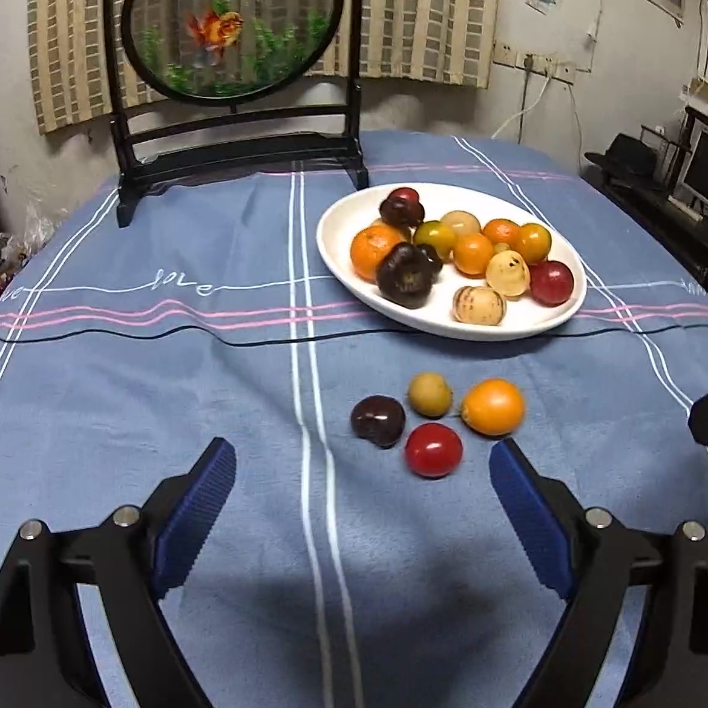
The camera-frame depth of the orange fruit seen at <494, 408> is 0.21m.
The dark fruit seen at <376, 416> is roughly 0.03m across.
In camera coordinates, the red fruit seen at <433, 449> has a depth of 0.19m.
